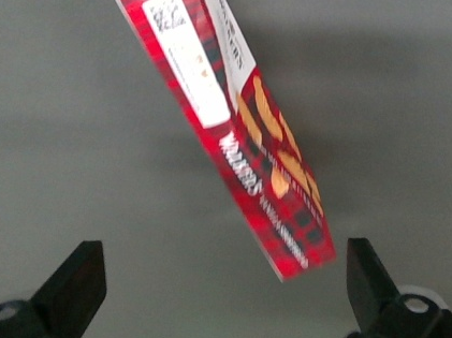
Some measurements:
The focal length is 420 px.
- Wrist image vertical direction from the tool axis for the red cookie box located at (229,130): up
- end effector advance needed to reach the red cookie box located at (229,130): 7.5 cm
